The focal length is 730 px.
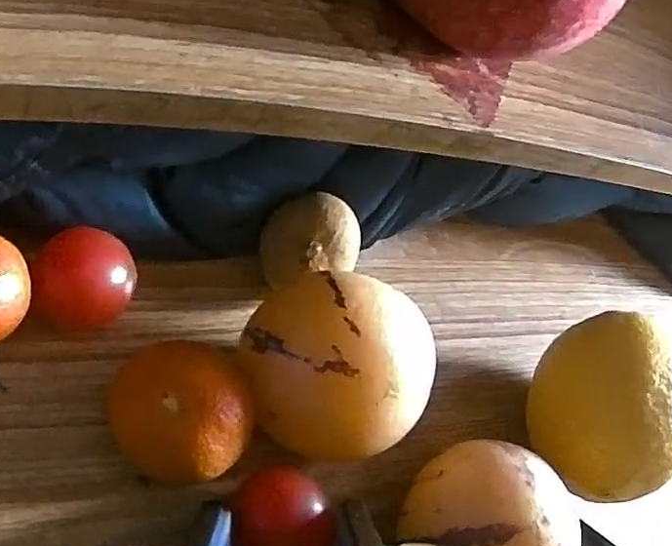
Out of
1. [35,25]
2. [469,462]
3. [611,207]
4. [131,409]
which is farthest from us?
[611,207]

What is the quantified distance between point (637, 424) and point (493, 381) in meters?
0.052

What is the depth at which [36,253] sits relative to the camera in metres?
0.158

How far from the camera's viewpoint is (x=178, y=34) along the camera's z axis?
0.442 feet

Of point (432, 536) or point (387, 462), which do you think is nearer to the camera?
point (432, 536)

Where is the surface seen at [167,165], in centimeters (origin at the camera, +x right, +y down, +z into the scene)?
(-3.8, -2.5, 16.2)

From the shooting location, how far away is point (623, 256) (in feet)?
0.948

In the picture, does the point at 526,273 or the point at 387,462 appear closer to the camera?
the point at 387,462

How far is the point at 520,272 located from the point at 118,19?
17.0 cm

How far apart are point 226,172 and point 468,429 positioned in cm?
10.5

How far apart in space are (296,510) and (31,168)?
89 mm

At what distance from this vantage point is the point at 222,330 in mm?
187

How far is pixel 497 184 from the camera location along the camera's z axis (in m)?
0.209

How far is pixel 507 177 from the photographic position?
21.1 cm

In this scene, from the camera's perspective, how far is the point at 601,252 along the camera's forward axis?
28.2cm

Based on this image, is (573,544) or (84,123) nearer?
(84,123)

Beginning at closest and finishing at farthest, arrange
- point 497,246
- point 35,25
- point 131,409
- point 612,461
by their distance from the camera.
point 35,25 < point 131,409 < point 612,461 < point 497,246

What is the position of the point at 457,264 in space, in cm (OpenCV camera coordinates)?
(4.1, -0.3, 23.9)

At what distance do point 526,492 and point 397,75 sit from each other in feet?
0.333

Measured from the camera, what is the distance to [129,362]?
153 mm

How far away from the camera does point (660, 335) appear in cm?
19.9

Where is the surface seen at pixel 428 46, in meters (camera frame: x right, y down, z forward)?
(0.023, -0.056, 0.171)

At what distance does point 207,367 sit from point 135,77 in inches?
2.48
